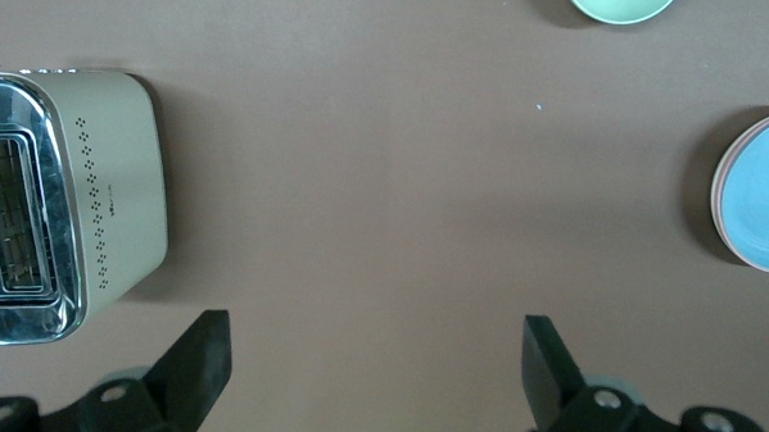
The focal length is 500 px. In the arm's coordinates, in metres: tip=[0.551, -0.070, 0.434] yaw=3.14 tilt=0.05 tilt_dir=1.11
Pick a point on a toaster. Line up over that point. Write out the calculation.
Toaster: at (80, 224)
Where the gripper would land: (408, 158)
Error right in the picture ≈ -0.299 m
Error up in the picture ≈ -0.034 m
Picture right, in the arm's axes = (cos(yaw), sin(yaw)) = (cos(3.14), sin(3.14)) = (-1.000, 0.002)
Picture up, in the arm's axes = (-sin(yaw), cos(yaw)) = (-0.002, -1.000)
Move = error right × picture right + error up × picture up = -0.299 × (-1.000, 0.002) + (-0.034) × (-0.002, -1.000) = (0.299, 0.033) m
Target = tip + move = (0.551, -0.070) + (0.299, 0.033) = (0.850, -0.037) m
Distance to move = √(0.299² + 0.033²) = 0.301 m
Lined up before moving (within 0.02 m)? 0.301 ≥ 0.02, so no
